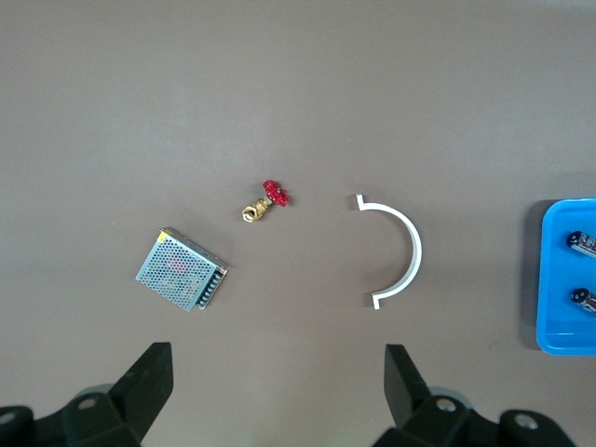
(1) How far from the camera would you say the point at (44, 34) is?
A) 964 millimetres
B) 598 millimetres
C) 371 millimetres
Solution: B
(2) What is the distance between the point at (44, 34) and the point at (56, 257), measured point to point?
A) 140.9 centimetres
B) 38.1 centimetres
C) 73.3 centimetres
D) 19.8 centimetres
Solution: B
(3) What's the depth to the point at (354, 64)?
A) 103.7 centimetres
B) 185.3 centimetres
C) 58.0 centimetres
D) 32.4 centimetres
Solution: C
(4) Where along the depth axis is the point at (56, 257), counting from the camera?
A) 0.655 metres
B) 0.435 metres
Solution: A
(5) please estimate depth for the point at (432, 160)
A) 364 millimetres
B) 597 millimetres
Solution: B
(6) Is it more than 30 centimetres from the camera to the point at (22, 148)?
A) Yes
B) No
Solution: A
